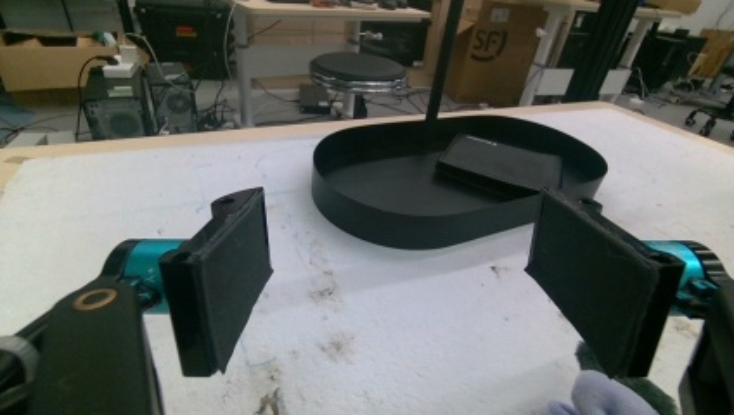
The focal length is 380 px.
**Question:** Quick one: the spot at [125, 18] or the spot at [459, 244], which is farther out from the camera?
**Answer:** It's the spot at [125, 18].

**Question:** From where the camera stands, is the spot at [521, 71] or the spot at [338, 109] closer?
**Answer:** Closer: the spot at [338, 109]

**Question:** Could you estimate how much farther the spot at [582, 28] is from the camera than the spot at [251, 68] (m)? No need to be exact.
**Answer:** The gap is 0.5 meters.

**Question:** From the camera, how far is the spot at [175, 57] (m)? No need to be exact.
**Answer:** 2.3 meters from the camera.

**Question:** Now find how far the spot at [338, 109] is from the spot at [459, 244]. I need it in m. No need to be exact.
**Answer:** I get 1.9 meters.

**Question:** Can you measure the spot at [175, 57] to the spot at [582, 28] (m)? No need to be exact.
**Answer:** Best guess: 2.5 meters.

